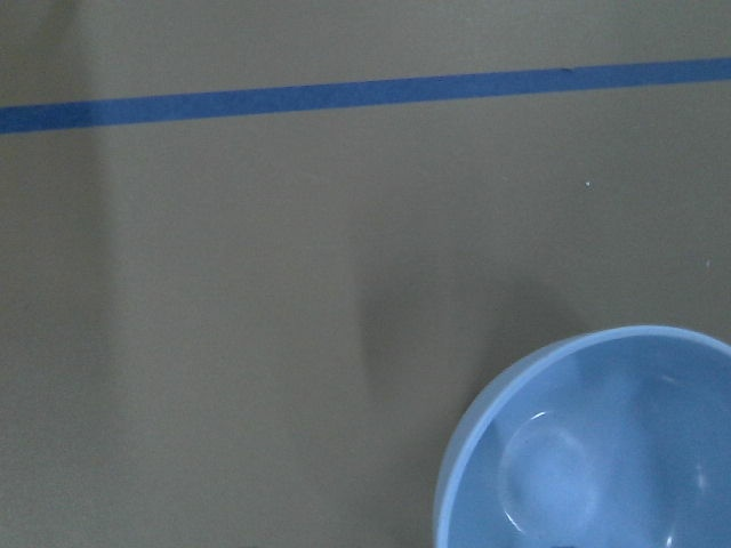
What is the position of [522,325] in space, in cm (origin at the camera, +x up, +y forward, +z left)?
(-2.1, 22.4, -6.6)

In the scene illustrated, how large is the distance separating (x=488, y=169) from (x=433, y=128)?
0.029 metres

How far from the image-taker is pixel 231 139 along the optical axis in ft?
0.678

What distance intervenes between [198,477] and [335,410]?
0.191 feet

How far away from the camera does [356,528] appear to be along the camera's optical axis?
0.213 metres

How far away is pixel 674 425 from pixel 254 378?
0.162 meters

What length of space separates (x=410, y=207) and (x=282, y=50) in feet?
0.263

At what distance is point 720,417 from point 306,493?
0.157 m

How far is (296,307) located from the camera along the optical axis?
21.0 centimetres

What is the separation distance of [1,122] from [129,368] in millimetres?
102

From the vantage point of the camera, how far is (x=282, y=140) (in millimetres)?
210

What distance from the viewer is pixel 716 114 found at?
23.9 centimetres

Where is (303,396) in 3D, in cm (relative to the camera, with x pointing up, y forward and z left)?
(-4.8, 21.0, 2.5)

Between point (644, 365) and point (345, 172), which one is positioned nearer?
point (644, 365)

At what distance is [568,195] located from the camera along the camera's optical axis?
0.227 meters

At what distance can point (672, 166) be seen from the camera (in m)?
0.235

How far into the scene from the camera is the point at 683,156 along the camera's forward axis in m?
0.236

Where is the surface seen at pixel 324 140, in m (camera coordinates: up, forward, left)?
(0.054, 0.212, 0.016)

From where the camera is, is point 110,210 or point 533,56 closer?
point 110,210

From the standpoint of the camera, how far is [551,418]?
0.205 meters

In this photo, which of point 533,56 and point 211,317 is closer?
point 211,317
